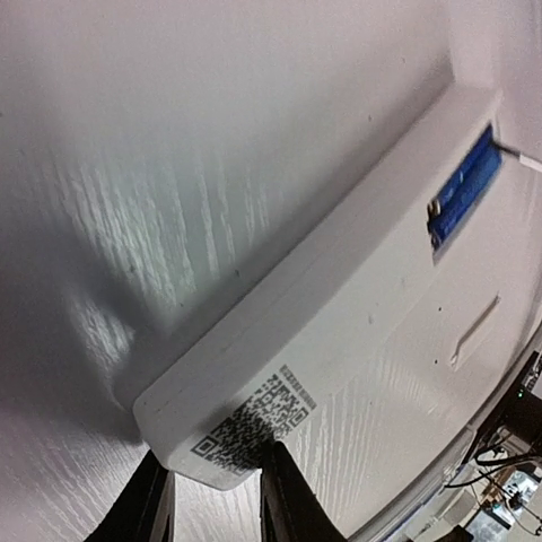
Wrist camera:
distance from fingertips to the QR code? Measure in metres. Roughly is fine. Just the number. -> 0.03
